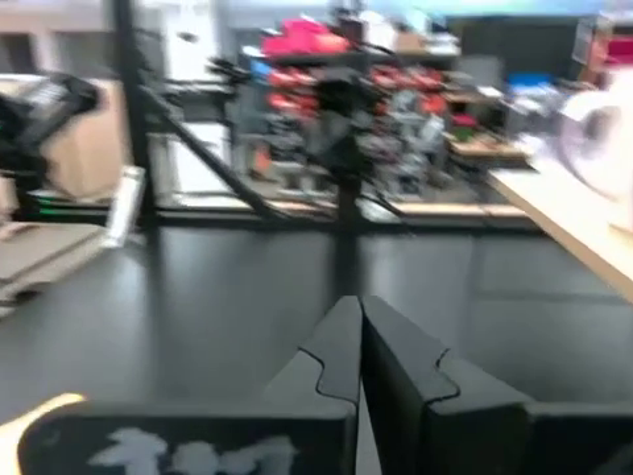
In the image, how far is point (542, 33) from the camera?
340.6 cm

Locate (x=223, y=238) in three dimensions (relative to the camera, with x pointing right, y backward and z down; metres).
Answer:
(-0.156, -0.715, 0.001)

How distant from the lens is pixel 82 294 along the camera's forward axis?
519mm

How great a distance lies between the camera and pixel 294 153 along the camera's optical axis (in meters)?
0.570

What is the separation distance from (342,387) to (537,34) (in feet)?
13.566

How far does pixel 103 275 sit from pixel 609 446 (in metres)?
0.624

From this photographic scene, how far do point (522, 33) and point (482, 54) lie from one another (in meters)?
0.345

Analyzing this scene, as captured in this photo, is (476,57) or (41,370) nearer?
(41,370)

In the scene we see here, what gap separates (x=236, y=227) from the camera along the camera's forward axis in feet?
2.490

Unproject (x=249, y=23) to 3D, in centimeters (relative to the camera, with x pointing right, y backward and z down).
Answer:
(-53.2, -339.7, -170.9)

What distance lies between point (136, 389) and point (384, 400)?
0.336 metres

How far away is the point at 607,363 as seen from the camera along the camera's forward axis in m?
0.391

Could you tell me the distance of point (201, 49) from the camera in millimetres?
3249

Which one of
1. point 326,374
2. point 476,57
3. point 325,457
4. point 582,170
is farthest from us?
point 476,57

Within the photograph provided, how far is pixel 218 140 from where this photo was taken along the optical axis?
11.149 feet

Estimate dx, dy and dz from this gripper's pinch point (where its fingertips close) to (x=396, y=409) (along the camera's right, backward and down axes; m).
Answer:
(0.003, 0.037, 0.010)

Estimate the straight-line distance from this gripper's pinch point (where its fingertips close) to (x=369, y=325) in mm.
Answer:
23

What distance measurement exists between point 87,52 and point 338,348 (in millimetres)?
4574

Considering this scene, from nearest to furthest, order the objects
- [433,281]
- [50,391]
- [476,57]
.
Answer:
[50,391], [433,281], [476,57]

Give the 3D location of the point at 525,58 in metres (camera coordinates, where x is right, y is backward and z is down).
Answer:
(1.709, -3.471, -1.461)

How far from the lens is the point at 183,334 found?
0.437m

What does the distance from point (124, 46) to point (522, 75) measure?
363.2 centimetres

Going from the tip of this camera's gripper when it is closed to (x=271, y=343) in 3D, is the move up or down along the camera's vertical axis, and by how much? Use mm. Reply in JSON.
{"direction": "down", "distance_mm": 86}

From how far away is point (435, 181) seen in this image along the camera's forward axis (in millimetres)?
2393

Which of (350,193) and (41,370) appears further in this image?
(350,193)

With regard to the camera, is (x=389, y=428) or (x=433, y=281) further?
(x=433, y=281)

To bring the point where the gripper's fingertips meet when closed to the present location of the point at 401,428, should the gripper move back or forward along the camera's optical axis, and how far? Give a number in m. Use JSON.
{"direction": "back", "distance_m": 0.040}
